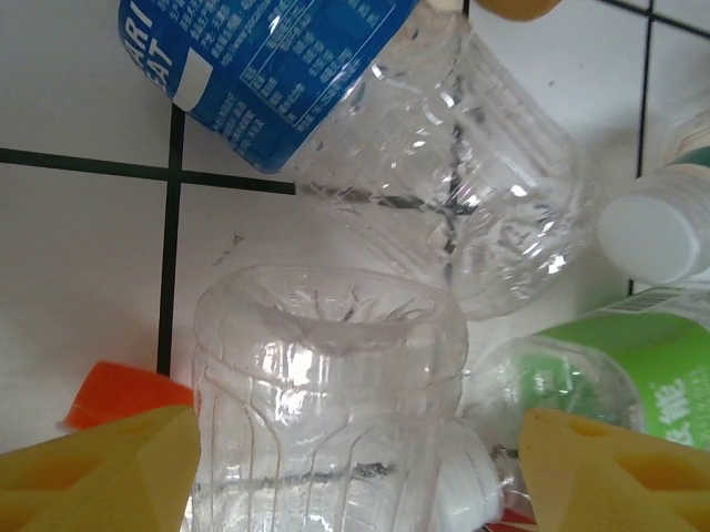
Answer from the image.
range to the point at [627, 293]: 20.3 cm
the point at [138, 249] depth estimate: 13.2 cm
depth to the point at [164, 229]: 13.4 cm
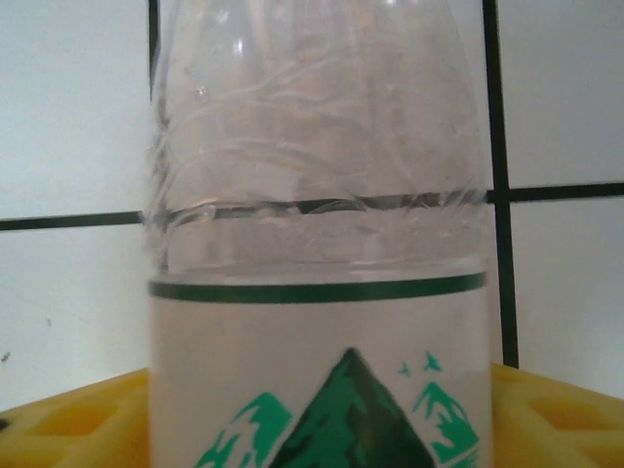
range to the point at [500, 447]: 6.9 cm
the point at [421, 97] depth estimate: 10.7 cm
depth to the point at [514, 22]: 10.4 cm
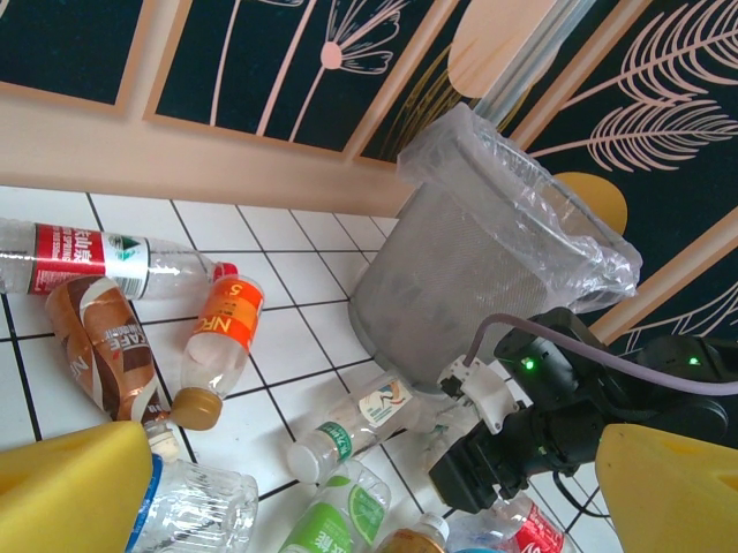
range to the point at [332, 250]: 74.0 cm
the point at [679, 393] depth estimate: 31.1 cm
depth to the point at [155, 313]: 46.6 cm
